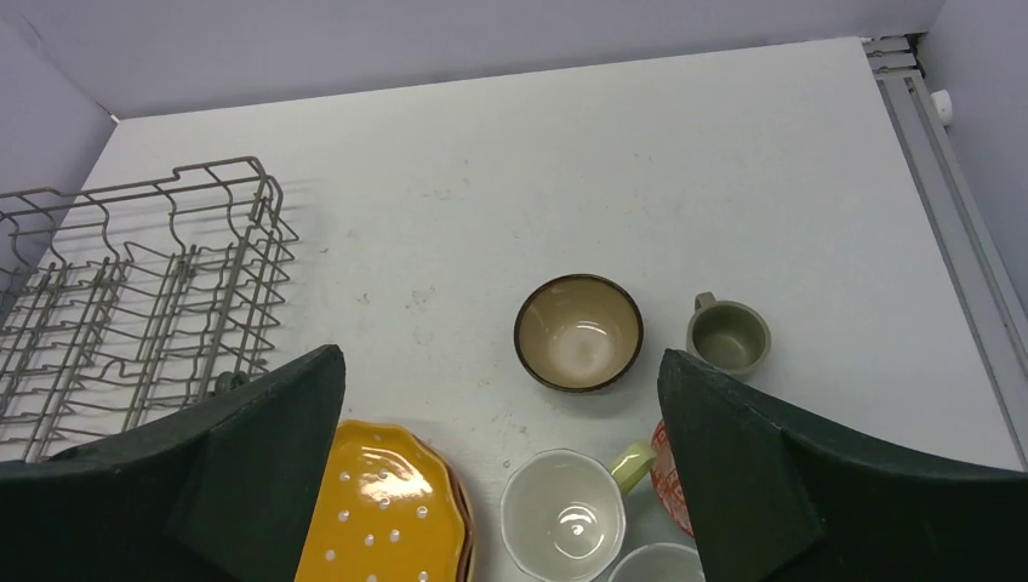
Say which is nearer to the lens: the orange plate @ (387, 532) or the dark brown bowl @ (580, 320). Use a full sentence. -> Out of the orange plate @ (387, 532) and the dark brown bowl @ (580, 320), closest to the camera is the orange plate.
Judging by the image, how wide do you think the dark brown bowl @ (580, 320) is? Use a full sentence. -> The breadth of the dark brown bowl @ (580, 320) is about 0.112 metres.
